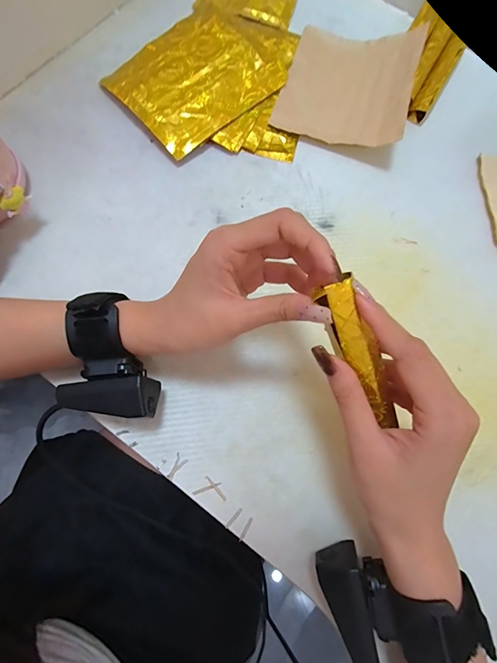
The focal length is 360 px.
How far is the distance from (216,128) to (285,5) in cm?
20.0

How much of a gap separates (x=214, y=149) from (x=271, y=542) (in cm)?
36.1

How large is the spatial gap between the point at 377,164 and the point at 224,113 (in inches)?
6.47

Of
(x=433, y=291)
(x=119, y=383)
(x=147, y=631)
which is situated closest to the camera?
(x=119, y=383)

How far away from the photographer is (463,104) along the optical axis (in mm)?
394

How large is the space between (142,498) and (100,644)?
0.139 meters

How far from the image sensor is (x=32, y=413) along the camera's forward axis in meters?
1.002

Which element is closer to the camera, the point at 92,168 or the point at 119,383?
the point at 119,383

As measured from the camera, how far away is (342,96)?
15.24 inches

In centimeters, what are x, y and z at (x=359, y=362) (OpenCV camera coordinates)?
(6.7, 1.9, 21.7)

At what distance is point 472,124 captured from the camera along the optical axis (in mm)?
389

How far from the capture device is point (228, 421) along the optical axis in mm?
301

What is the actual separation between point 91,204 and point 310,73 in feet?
0.891

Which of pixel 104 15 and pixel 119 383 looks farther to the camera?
pixel 104 15

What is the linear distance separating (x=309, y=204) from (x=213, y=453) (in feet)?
0.819

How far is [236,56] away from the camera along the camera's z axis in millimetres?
370

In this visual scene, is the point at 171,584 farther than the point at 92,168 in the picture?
Yes

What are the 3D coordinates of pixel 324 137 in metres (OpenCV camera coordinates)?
(0.079, -0.201, 0.376)

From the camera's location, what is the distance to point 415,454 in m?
0.193

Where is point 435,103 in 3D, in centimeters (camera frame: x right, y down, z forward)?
(20.1, -24.6, 38.9)

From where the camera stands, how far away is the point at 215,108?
361 millimetres

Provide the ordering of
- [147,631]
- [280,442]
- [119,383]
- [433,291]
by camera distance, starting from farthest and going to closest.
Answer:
[147,631] > [433,291] > [280,442] > [119,383]

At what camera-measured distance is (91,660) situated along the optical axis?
1.127 feet
